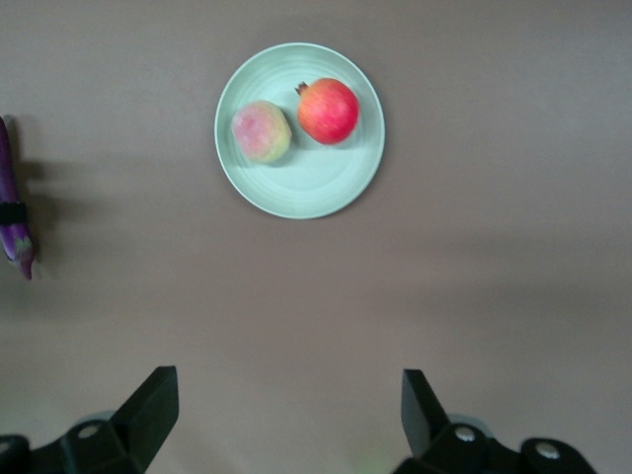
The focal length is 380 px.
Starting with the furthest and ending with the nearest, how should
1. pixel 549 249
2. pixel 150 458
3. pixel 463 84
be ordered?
1. pixel 549 249
2. pixel 463 84
3. pixel 150 458

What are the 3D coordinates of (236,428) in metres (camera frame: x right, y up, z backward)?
(-0.141, -0.325, -0.651)

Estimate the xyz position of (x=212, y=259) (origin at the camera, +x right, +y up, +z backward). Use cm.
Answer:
(-16.1, -3.2, -58.4)

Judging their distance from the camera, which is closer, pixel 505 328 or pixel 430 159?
pixel 430 159

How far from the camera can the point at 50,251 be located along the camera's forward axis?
1.977 feet

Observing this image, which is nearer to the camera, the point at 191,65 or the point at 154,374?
the point at 154,374

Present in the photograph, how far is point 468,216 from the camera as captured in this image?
0.537 meters

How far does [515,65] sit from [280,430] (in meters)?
0.652

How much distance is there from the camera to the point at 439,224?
54.3 cm

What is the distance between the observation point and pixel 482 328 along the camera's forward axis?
0.573 metres

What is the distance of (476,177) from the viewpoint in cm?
52.4

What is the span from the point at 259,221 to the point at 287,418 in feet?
1.102

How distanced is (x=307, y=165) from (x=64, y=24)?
0.387 m

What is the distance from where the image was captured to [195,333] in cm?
61.5

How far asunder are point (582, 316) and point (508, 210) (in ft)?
0.650

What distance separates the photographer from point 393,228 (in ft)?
1.803

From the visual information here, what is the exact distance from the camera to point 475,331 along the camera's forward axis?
575 mm

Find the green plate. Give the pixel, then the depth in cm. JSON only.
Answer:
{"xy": [296, 189], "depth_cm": 54.2}

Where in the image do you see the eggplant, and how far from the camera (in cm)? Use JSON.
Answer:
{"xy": [15, 211], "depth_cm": 54.6}
